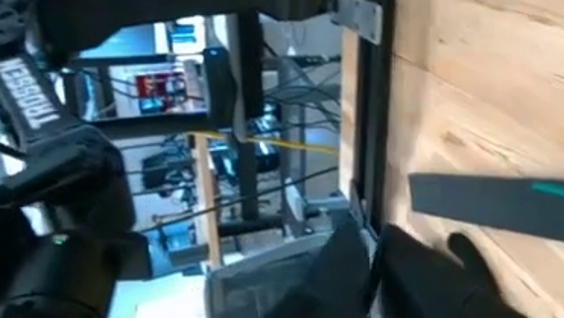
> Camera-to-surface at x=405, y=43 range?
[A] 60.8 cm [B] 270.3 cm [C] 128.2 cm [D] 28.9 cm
A
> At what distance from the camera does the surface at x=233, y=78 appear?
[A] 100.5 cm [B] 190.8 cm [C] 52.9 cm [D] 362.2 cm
A
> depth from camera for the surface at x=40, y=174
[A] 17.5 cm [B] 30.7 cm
B
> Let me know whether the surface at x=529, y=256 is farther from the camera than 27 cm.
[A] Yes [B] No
A
